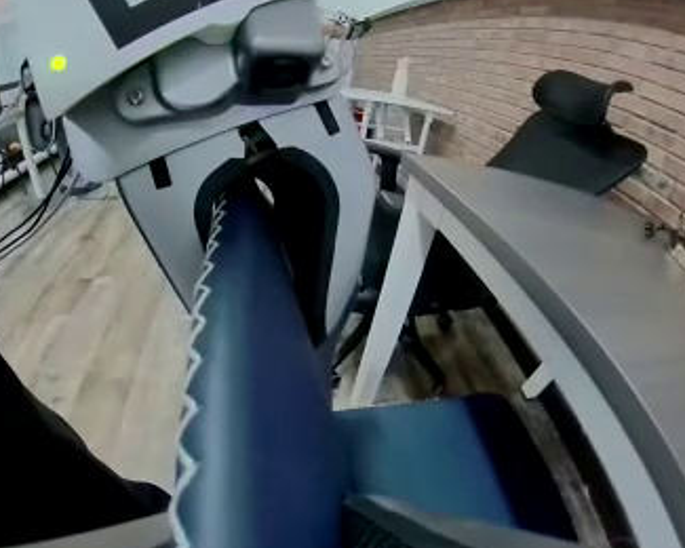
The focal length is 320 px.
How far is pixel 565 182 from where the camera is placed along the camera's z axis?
0.746 meters

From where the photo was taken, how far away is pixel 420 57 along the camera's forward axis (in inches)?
81.17

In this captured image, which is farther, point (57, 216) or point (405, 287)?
point (57, 216)

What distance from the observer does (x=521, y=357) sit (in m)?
1.175

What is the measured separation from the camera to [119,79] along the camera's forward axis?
0.089m

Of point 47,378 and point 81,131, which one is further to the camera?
point 47,378

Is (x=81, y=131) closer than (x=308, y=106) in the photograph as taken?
Yes

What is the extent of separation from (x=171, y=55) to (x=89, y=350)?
1.231 meters

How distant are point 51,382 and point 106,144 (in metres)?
1.199

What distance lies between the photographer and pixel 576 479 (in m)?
0.786

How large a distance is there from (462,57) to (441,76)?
229mm

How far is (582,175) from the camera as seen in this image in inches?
27.92

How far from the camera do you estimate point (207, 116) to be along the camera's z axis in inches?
4.31

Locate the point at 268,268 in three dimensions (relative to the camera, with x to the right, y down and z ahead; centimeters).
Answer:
(-2.6, -0.2, 11.2)

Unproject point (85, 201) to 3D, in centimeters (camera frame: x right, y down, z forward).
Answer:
(-186.5, -62.3, 194.5)

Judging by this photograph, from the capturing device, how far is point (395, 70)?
250.1 cm

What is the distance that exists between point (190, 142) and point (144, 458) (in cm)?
91.0
